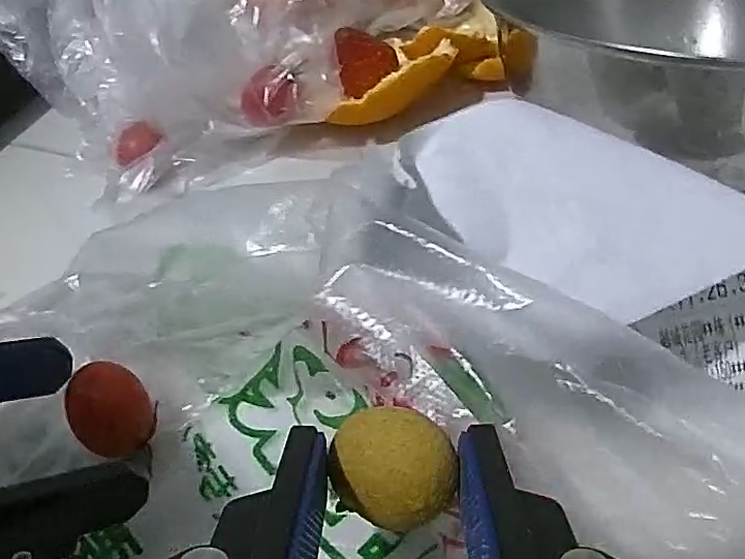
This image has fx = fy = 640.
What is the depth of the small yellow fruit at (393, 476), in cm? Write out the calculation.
True size ≈ 2.4 cm
Edge pixels: (393, 406), (393, 532)
Apparent size = 532 − 406 = 126 px
Depth = focal length × true size / apparent size = 640 × 2.4 / 126 = 12.2 cm
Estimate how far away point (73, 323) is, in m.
0.184
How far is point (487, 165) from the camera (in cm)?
12.4
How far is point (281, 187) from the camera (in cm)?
15.4
